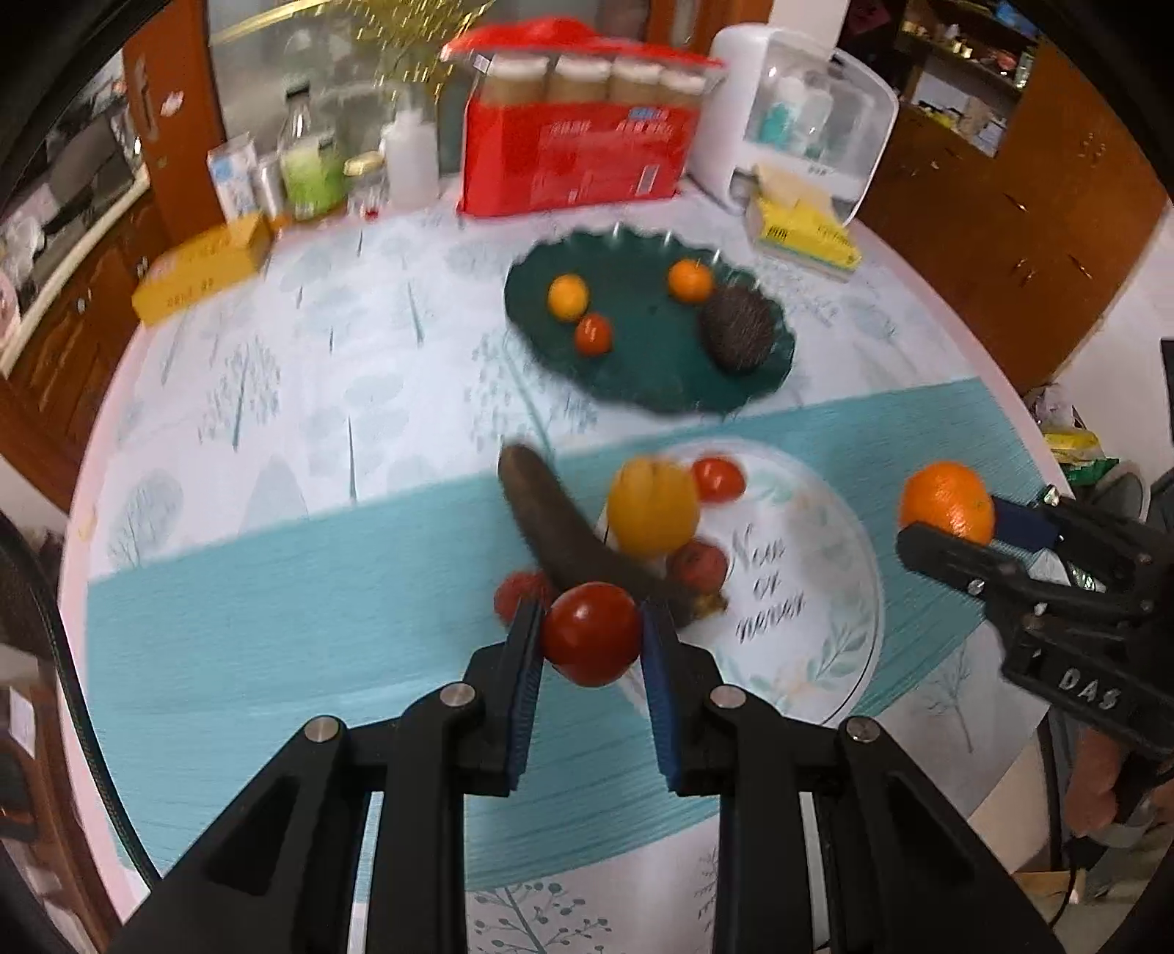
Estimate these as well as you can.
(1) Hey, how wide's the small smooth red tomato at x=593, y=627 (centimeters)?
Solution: From the image, the width of the small smooth red tomato at x=593, y=627 is estimated at 2.6 cm.
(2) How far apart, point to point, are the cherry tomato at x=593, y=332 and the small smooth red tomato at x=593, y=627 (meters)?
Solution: The real-world distance between the cherry tomato at x=593, y=332 and the small smooth red tomato at x=593, y=627 is approximately 0.252 m.
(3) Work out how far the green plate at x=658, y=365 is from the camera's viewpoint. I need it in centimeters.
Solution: The estimated depth of the green plate at x=658, y=365 from the camera is 32.6 cm.
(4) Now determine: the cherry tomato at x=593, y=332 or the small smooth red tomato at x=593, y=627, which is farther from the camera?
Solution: Looking at the cherry tomato at x=593, y=332 and the small smooth red tomato at x=593, y=627, the one further back is the cherry tomato.
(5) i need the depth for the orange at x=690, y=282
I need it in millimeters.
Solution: The distance from the camera to the orange at x=690, y=282 is 348 mm.
